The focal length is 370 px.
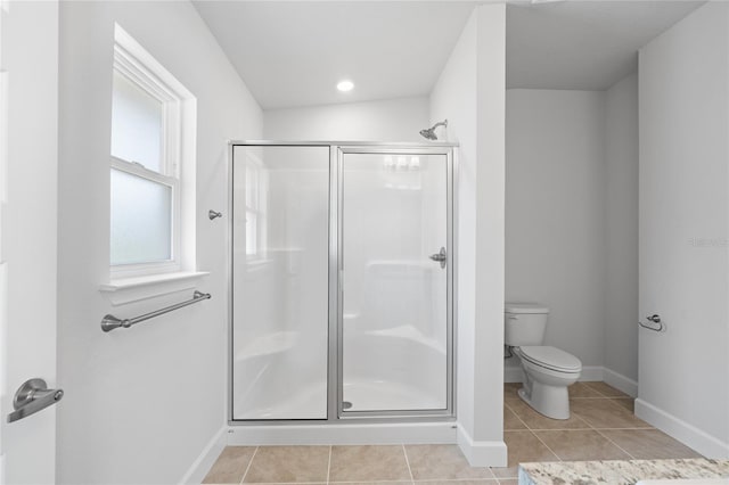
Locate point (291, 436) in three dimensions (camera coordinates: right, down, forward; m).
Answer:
(-0.44, 1.18, 2.22)

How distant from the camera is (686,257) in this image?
2205 mm

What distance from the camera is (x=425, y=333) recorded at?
2400 mm

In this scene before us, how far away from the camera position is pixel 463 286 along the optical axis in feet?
7.19

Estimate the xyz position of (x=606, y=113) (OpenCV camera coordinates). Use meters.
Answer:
(2.12, -1.13, 3.21)

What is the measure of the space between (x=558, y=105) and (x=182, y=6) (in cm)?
297

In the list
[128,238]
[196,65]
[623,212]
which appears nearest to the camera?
[128,238]

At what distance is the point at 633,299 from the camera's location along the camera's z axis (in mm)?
2984

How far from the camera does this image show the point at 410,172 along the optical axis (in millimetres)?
2369

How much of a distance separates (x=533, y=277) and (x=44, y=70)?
11.0ft

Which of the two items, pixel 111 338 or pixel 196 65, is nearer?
pixel 111 338

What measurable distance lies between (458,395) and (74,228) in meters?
2.10

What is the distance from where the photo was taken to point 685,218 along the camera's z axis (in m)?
2.21

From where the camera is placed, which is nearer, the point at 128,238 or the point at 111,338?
the point at 111,338

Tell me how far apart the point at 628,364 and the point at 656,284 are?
95 cm

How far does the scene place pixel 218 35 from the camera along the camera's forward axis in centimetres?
207

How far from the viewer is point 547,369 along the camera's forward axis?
8.16 ft

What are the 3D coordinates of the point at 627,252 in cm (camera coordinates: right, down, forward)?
(217, 8, 303)

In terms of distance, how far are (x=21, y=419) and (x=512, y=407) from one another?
111 inches

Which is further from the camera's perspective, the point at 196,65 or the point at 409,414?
the point at 409,414

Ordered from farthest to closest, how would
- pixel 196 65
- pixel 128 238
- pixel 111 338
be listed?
pixel 196 65
pixel 128 238
pixel 111 338

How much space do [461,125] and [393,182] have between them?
54cm

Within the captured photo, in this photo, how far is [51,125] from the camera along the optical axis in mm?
739
